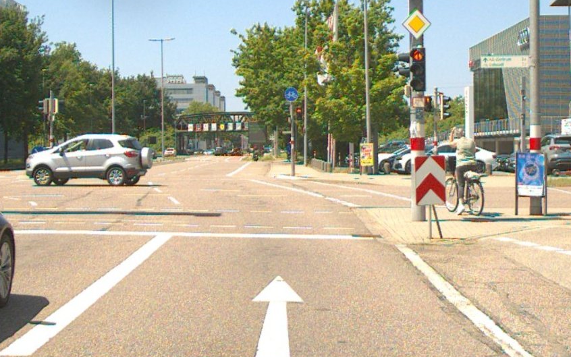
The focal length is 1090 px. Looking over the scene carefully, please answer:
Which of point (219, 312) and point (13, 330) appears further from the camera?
point (219, 312)

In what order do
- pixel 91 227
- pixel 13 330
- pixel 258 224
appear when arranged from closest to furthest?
1. pixel 13 330
2. pixel 91 227
3. pixel 258 224

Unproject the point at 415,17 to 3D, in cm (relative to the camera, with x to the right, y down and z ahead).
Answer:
(252, -298, 2099)

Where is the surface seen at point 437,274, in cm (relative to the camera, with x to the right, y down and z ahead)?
(181, 109, 1300)

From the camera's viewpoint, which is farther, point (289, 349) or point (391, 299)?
point (391, 299)

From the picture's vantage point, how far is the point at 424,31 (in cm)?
2100

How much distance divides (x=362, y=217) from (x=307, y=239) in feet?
16.2

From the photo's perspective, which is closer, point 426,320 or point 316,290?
point 426,320

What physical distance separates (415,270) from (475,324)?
161 inches

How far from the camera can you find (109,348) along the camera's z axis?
8207 millimetres

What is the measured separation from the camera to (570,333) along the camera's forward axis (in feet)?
30.3

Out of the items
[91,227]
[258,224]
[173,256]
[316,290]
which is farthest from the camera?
[258,224]

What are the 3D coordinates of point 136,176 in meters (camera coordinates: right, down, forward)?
(-4.88, -0.06, 36.02)

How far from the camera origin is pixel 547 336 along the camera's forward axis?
9.04 meters

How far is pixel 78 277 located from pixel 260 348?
4742 millimetres

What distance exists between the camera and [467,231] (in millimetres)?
18749

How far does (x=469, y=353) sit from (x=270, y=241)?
901 centimetres

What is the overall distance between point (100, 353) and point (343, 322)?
2.37 metres

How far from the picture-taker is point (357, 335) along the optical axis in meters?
8.90

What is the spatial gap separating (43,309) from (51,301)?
0.41 m

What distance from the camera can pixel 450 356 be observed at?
26.6ft

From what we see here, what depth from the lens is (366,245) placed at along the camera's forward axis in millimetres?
16390

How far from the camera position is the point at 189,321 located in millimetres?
9532
